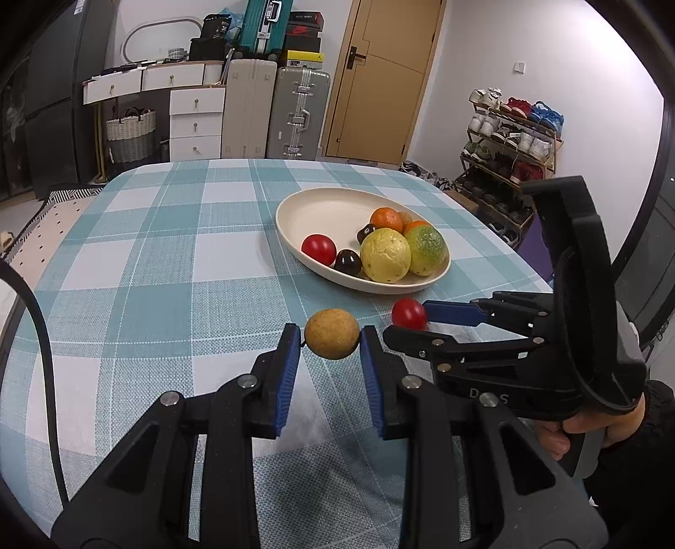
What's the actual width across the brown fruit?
2.5 centimeters.

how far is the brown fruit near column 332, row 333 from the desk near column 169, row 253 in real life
19.7 centimeters.

